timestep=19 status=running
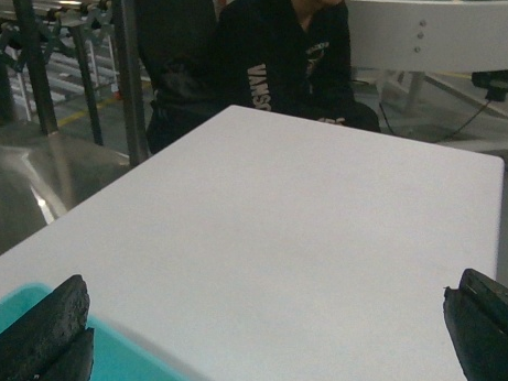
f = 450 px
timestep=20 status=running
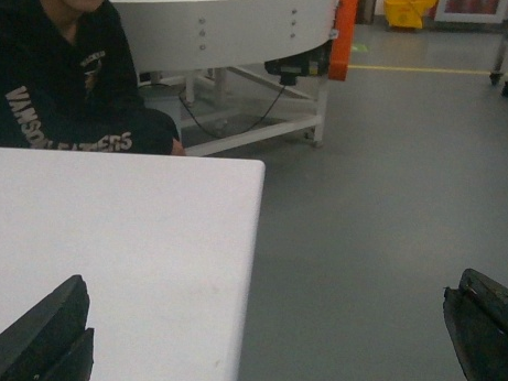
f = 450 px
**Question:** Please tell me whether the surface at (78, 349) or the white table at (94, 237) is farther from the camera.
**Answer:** The white table at (94, 237).

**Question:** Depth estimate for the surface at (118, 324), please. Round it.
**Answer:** Approximately 41 centimetres.

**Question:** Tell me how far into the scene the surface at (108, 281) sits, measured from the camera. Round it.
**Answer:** Approximately 46 centimetres.

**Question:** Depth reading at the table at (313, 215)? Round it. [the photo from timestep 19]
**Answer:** Approximately 57 centimetres.

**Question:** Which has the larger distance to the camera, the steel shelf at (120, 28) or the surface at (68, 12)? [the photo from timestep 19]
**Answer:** The surface at (68, 12).

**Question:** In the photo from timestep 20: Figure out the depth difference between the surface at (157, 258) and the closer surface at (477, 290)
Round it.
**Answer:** Approximately 39 centimetres.

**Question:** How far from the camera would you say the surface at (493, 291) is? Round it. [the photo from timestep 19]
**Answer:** Approximately 9 centimetres.

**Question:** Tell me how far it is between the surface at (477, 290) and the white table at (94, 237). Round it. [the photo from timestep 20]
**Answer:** Approximately 48 centimetres.

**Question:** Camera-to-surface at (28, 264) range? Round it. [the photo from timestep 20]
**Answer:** Approximately 48 centimetres.

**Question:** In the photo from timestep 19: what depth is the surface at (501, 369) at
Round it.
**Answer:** Approximately 9 centimetres.

